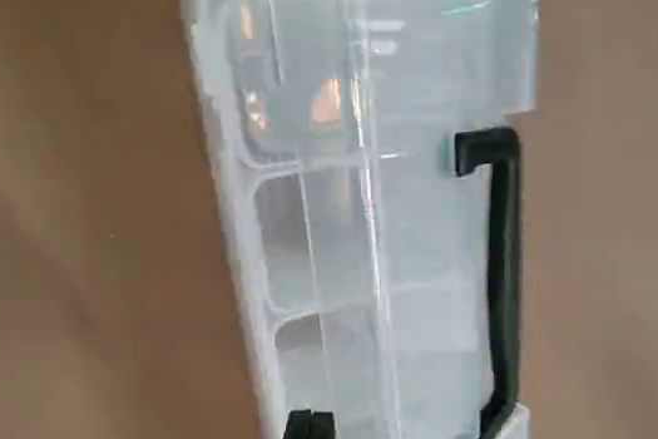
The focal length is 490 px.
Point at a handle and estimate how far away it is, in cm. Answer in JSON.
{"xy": [506, 274], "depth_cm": 24.7}
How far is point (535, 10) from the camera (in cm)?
29.8
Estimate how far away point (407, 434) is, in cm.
31.5
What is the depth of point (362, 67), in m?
0.26
